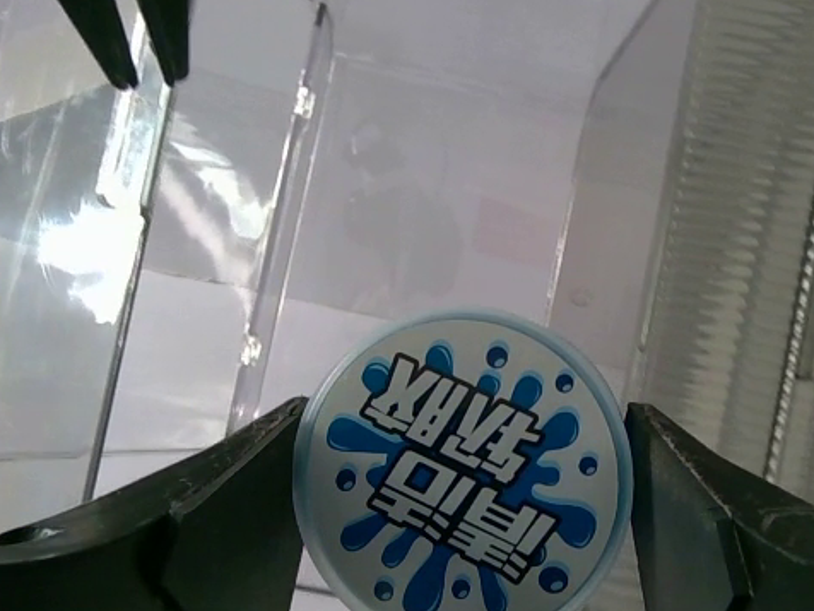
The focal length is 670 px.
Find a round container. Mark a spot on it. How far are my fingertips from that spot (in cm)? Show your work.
Where the fingertips would meet: at (470, 416), depth ≈ 14.9 cm
Round container: at (464, 474), depth ≈ 12.2 cm
Ahead = object depth - fingertip depth = 12.2 - 14.9 = -2.7 cm
Right of the fingertips ≈ 0.0 cm
Down from the fingertips ≈ 0.8 cm
Total distance = sqrt(ahead^2 + right^2 + down^2) = sqrt((-2.7)^2 + 0.0^2 + 0.8^2) = 2.8 cm
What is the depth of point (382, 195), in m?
0.426
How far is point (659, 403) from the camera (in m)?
0.201
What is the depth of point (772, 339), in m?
0.202
